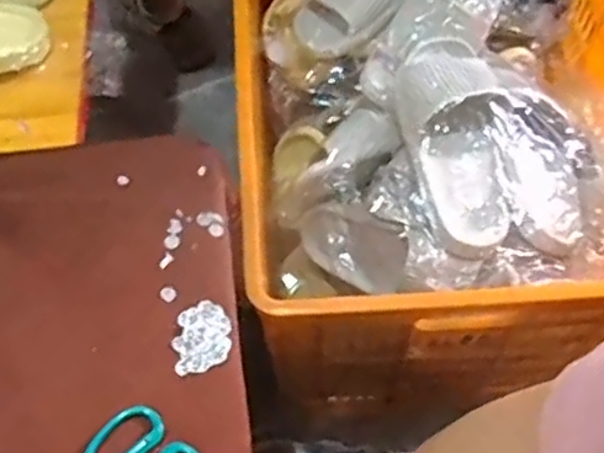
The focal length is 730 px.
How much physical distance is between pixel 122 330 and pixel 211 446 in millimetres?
125

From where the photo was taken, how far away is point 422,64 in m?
0.852

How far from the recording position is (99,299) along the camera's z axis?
0.618 meters

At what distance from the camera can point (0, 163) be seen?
2.290 ft

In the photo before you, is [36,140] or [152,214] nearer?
[152,214]

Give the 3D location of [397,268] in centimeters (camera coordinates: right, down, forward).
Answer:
(10.8, 4.9, 83.3)

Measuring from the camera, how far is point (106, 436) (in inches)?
21.82

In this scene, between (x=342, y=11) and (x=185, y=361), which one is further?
(x=342, y=11)

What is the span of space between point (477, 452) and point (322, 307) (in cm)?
41.2

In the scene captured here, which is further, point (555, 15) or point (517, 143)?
point (555, 15)

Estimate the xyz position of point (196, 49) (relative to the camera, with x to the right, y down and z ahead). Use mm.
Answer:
(-201, -333, 1437)

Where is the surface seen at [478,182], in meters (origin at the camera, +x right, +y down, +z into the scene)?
(0.188, -0.045, 0.790)

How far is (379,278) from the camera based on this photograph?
86.1 cm

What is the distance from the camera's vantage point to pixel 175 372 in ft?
1.915

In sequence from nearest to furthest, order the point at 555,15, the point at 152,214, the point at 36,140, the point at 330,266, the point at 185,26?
the point at 152,214 < the point at 36,140 < the point at 330,266 < the point at 555,15 < the point at 185,26

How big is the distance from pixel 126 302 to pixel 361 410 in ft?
1.794

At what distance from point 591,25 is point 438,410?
0.554 meters

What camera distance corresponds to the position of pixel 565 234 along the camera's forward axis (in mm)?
801

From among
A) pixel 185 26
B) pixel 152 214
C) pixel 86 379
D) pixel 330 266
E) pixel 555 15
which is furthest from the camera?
pixel 185 26

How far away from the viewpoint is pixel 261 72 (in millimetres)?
967

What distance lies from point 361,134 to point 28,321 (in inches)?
18.71

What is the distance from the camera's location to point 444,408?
3.346ft

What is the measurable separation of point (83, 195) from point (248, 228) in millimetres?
180
